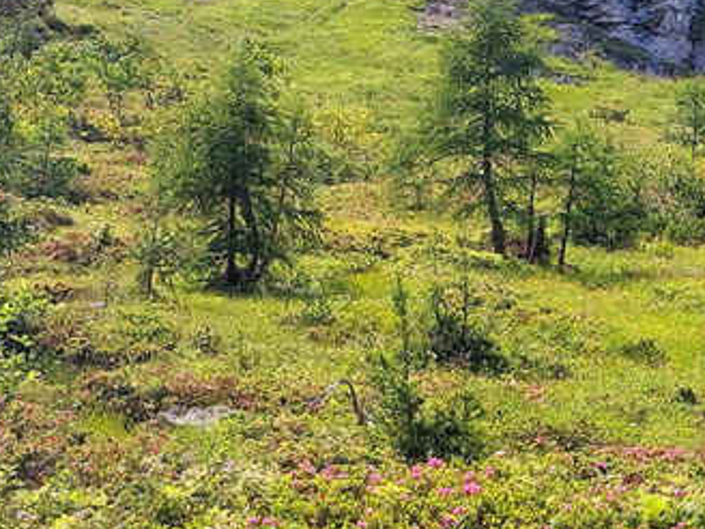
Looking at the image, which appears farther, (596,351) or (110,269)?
(110,269)

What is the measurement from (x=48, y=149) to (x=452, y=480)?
3220 cm

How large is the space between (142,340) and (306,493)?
867cm

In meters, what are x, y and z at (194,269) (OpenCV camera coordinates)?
(-3.95, 0.17, 24.36)

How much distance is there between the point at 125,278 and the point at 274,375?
33.2ft

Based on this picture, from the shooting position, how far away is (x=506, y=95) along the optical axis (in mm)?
31865

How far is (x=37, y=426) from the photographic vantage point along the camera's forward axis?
11597 millimetres

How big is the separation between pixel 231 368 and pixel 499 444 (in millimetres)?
5151

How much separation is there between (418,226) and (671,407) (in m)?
20.8

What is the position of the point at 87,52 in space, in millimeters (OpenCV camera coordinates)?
(-15282, -12168, 57381)

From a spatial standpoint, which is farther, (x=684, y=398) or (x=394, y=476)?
(x=684, y=398)

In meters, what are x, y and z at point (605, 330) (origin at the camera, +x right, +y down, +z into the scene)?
(5.26, 1.36, 19.38)

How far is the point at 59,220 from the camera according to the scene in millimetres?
31665

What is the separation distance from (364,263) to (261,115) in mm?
5075

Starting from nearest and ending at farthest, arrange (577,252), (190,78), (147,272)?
(147,272)
(577,252)
(190,78)

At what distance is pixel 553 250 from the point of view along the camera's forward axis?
3142cm

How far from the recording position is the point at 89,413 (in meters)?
12.6

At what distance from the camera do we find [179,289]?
2348 cm

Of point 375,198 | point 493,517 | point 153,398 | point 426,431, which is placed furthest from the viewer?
point 375,198

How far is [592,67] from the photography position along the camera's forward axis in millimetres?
77085

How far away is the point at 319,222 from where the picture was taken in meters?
26.5

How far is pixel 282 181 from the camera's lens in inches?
991

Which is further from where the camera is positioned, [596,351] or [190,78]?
[190,78]
